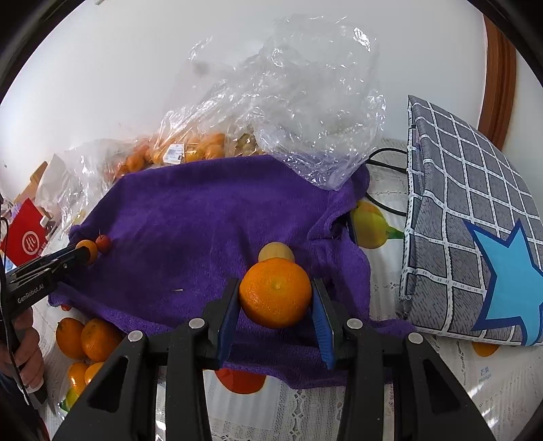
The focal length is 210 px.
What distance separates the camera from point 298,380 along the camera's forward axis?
3.71 inches

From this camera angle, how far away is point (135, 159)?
348 millimetres

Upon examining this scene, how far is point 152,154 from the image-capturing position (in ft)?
1.152

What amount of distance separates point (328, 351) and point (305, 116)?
0.241 meters

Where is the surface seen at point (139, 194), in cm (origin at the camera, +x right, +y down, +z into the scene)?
(-20.5, -5.4, 26.5)

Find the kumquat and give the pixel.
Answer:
[93, 256]

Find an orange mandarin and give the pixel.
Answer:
(276, 292)

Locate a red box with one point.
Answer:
(29, 237)

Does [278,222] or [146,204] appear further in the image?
[146,204]

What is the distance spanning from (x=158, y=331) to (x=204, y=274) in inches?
2.71

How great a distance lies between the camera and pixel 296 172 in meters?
0.209

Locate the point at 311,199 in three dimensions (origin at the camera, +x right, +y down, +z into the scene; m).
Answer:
(0.036, -0.031, 0.204)

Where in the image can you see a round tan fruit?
(276, 253)

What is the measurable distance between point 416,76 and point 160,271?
0.494 metres

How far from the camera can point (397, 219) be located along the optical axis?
0.191 meters

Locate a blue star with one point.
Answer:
(512, 280)

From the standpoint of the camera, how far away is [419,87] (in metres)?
0.253

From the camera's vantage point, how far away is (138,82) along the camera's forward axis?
29.9 centimetres

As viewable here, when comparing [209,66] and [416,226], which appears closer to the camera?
[416,226]

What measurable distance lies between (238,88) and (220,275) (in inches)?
11.80

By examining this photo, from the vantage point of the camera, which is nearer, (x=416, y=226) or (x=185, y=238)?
(x=416, y=226)

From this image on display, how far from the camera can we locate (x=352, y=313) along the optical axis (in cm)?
10.7
